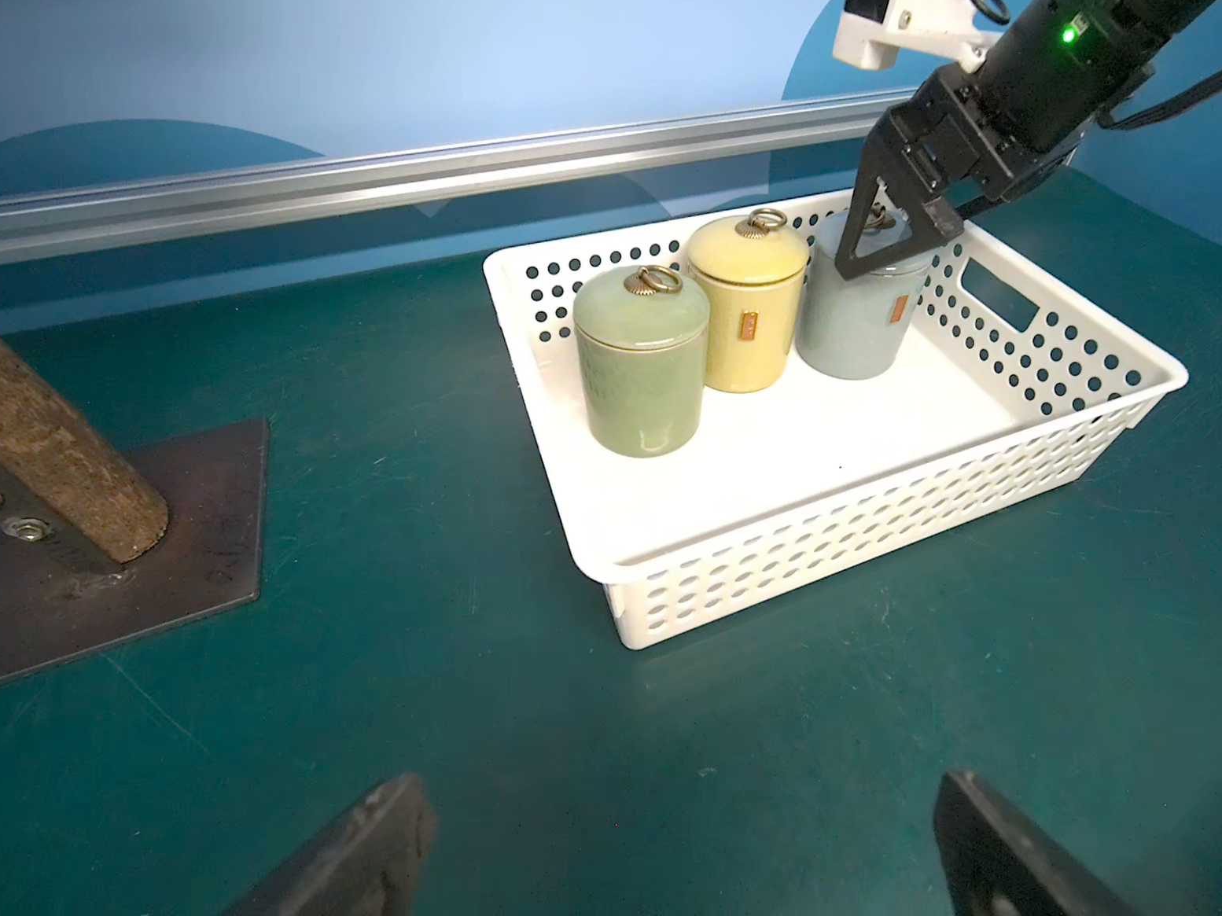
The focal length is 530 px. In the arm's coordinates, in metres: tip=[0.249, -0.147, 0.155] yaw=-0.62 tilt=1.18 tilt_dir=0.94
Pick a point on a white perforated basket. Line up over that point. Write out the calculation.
White perforated basket: at (822, 469)
Spot straight below the gripper: (676, 888)
Gap right in the image ~ 0.092 m
Gap up in the image ~ 0.201 m
Image right, in the arm's axes = (cos(yaw), sin(yaw)) = (cos(-0.62), sin(-0.62)) = (0.814, -0.581)
Image up, in the arm's axes = (-sin(yaw), cos(yaw)) = (0.581, 0.814)
Move = gap right * image right + gap up * image up = 0.092 * (0.814, -0.581) + 0.201 * (0.581, 0.814) = (0.192, 0.110) m
Goal = tip + move = (0.249, -0.147) + (0.192, 0.110) = (0.441, -0.037) m
Distance to move = sqrt(0.192**2 + 0.110**2) = 0.221 m
Lined up to begin with (within 0.02 m)? 0.221 >= 0.02, so no
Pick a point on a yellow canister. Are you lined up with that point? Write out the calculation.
Yellow canister: at (749, 255)
Spot straight below the gripper: (676, 888)
Gap right in the image ~ 0.043 m
Gap up in the image ~ 0.285 m
Image right, in the arm's axes = (cos(yaw), sin(yaw)) = (cos(-0.62), sin(-0.62)) = (0.814, -0.581)
Image up, in the arm's axes = (-sin(yaw), cos(yaw)) = (0.581, 0.814)
Move = gap right * image right + gap up * image up = 0.043 * (0.814, -0.581) + 0.285 * (0.581, 0.814) = (0.201, 0.207) m
Goal = tip + move = (0.249, -0.147) + (0.201, 0.207) = (0.450, 0.060) m
Distance to move = sqrt(0.201**2 + 0.207**2) = 0.289 m
Lined up (within 0.02 m)? 0.289 >= 0.02, so no
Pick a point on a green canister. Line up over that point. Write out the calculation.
Green canister: at (639, 311)
Spot straight below the gripper: (676, 888)
Gap right in the image ~ -0.022 m
Gap up in the image ~ 0.232 m
Image right, in the arm's axes = (cos(yaw), sin(yaw)) = (cos(-0.62), sin(-0.62)) = (0.814, -0.581)
Image up, in the arm's axes = (-sin(yaw), cos(yaw)) = (0.581, 0.814)
Move = gap right * image right + gap up * image up = -0.022 * (0.814, -0.581) + 0.232 * (0.581, 0.814) = (0.117, 0.202) m
Goal = tip + move = (0.249, -0.147) + (0.117, 0.202) = (0.366, 0.055) m
Distance to move = sqrt(0.117**2 + 0.202**2) = 0.233 m
Lined up to begin with (within 0.02 m)? 0.233 >= 0.02, so no
